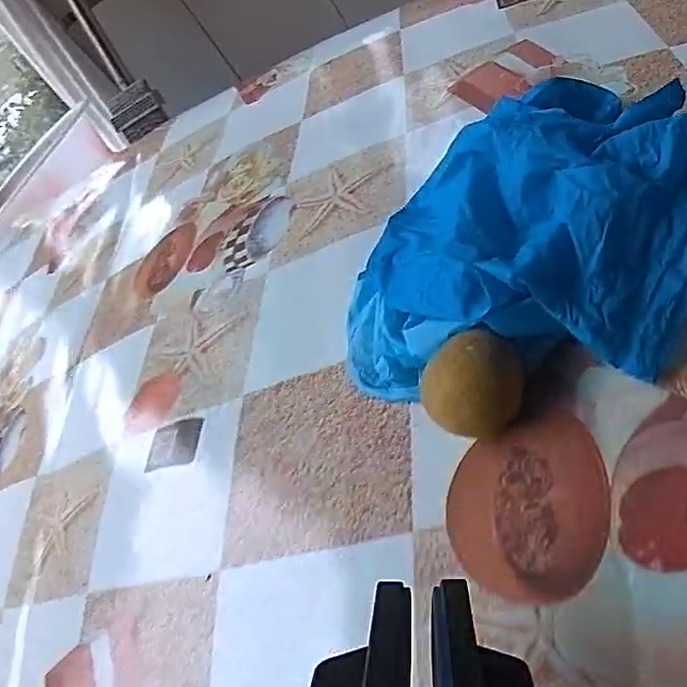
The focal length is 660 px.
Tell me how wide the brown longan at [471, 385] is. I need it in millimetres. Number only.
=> 25
